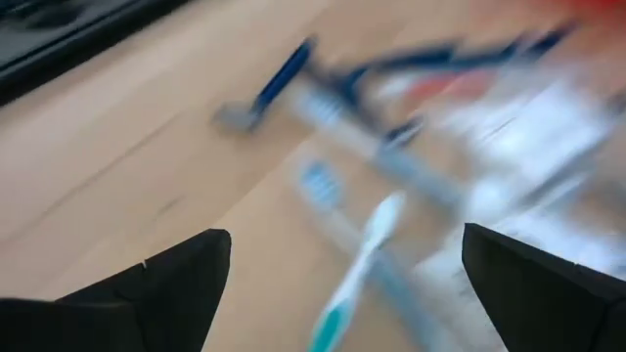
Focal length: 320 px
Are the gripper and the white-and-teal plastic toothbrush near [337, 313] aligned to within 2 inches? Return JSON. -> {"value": false}
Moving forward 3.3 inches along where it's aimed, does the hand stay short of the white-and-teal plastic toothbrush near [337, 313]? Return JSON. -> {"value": false}
